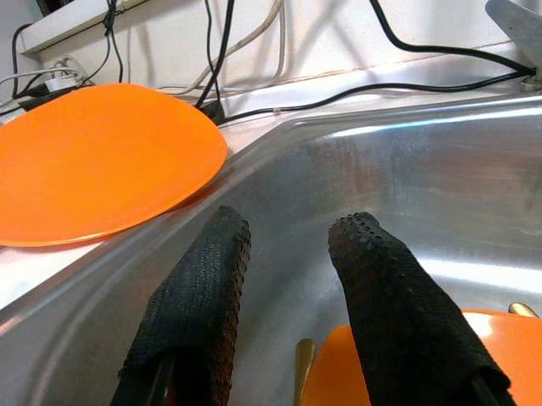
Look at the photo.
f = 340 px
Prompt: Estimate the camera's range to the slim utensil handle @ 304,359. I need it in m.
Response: 0.314 meters

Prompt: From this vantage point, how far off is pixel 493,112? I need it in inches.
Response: 11.4 inches

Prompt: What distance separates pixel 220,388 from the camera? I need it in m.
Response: 0.064 meters

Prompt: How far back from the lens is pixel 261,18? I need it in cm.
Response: 45.6 centimeters

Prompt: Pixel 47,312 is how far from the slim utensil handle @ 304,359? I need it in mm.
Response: 224 millimeters

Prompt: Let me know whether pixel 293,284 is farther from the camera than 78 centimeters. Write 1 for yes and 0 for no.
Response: 0

